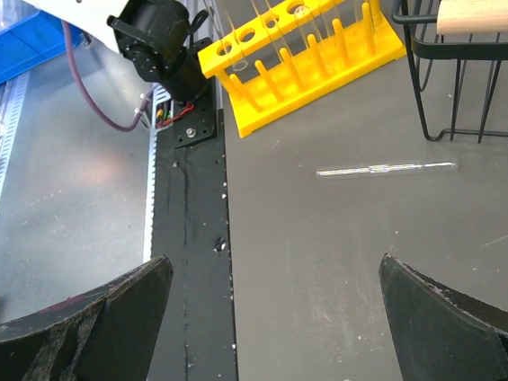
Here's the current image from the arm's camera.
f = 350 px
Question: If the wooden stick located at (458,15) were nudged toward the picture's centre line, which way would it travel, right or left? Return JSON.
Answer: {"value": "left"}

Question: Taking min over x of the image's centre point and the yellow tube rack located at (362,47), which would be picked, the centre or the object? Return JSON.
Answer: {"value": "the centre"}

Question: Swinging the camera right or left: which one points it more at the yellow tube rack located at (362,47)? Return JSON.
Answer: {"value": "right"}

